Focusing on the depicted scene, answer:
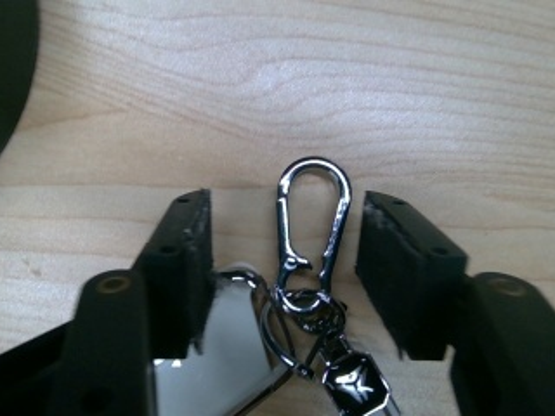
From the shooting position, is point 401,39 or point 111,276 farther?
point 401,39

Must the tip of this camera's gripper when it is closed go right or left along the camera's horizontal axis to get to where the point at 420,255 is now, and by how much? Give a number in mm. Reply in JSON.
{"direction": "right", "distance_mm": 24}

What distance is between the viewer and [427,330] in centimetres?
7.5

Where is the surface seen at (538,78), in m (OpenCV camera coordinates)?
(0.081, -0.040, 0.121)

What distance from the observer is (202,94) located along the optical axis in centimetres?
11.3

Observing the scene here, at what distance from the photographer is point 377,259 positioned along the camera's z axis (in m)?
0.088

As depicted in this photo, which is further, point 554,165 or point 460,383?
point 554,165

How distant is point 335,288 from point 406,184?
0.038 m

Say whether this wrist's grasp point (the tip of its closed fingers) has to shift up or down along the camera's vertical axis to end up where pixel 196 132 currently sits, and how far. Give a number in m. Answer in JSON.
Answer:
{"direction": "up", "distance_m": 0.029}

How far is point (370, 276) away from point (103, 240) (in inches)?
3.06

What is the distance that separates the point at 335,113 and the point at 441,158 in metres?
0.035

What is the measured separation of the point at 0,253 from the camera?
0.359 feet

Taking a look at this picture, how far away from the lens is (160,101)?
113 mm

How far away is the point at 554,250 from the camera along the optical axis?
12.1 cm

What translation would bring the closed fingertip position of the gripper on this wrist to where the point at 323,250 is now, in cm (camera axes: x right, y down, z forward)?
(1.1, 0.6, 0.2)

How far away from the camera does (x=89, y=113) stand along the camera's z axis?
0.365 ft

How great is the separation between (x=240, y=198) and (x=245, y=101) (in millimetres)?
30

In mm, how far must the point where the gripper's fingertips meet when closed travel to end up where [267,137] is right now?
28

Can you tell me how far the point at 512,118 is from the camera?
0.393 ft

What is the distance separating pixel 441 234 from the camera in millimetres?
77

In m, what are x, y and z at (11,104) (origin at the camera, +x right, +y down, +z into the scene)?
(-0.077, -0.030, 0.104)

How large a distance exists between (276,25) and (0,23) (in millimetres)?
75

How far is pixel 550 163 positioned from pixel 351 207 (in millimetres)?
64

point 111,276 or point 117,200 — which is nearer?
point 111,276

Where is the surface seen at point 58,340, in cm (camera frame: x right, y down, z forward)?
(-3.7, 2.3, 6.2)
